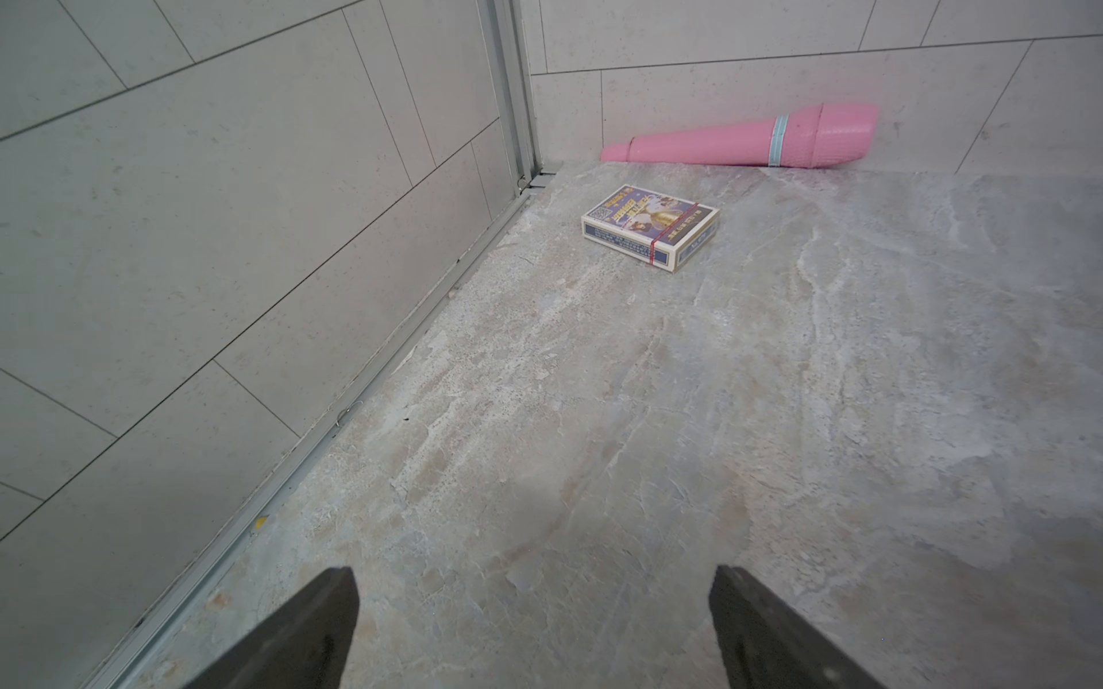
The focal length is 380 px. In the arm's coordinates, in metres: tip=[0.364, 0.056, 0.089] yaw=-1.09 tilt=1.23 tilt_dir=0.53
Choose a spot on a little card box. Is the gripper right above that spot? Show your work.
Little card box: at (651, 226)
Spot straight below the gripper: (567, 643)
Offset right in the picture ≈ 0.081 m
Offset up in the picture ≈ 0.237 m
Picture right, in the arm's axes = (cos(yaw), sin(yaw)) = (cos(-1.09), sin(-1.09)) = (0.462, -0.887)
Picture up, in the arm's axes = (-sin(yaw), cos(yaw)) = (0.887, 0.462)
Move = offset right * picture right + offset up * picture up = 0.081 * (0.462, -0.887) + 0.237 * (0.887, 0.462) = (0.248, 0.038) m
New position = tip + move = (0.364, 0.056) + (0.248, 0.038) = (0.612, 0.094) m
Distance to move = sqrt(0.248^2 + 0.038^2) = 0.251 m
Lined up (within 0.02 m)? 0.251 >= 0.02, so no
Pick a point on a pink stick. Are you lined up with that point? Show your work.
Pink stick: at (747, 139)
Spot straight below the gripper: (567, 643)
Offset right in the picture ≈ 0.182 m
Offset up in the picture ≈ 0.335 m
Picture right, in the arm's axes = (cos(yaw), sin(yaw)) = (cos(-1.09), sin(-1.09)) = (0.462, -0.887)
Picture up, in the arm's axes = (-sin(yaw), cos(yaw)) = (0.887, 0.462)
Move = offset right * picture right + offset up * picture up = 0.182 * (0.462, -0.887) + 0.335 * (0.887, 0.462) = (0.381, -0.007) m
New position = tip + move = (0.364, 0.056) + (0.381, -0.007) = (0.745, 0.049) m
Distance to move = sqrt(0.381^2 + (-0.007)^2) = 0.381 m
Lined up (within 0.02 m)? 0.381 >= 0.02, so no
